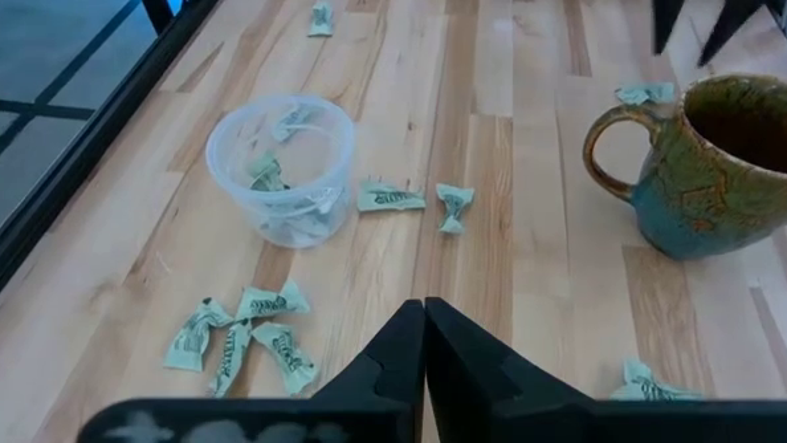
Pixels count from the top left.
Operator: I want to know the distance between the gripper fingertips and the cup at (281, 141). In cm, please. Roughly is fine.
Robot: ~28 centimetres
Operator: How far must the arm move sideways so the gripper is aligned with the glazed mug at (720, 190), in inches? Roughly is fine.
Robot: right 8 inches
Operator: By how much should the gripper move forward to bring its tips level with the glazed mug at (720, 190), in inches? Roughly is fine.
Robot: ~6 inches
